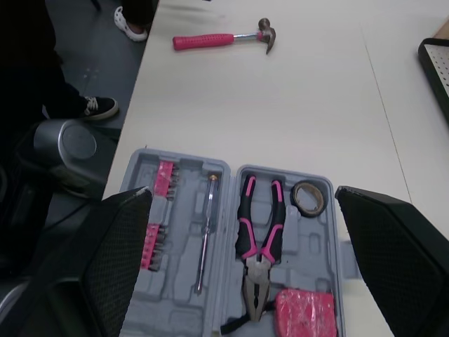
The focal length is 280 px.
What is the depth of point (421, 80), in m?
0.48
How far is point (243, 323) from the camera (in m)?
0.26
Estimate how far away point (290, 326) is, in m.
0.25
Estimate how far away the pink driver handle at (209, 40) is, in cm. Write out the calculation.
Physical size ≈ 9.6 cm
Edge pixels: (173, 43), (233, 39)
Size in the image = √((233 − 173)² + (43 − 39)²) = 60 px
Depth = focal length × physical size ÷ size in the image = 280 × 9.6 ÷ 60 = 44.8 cm
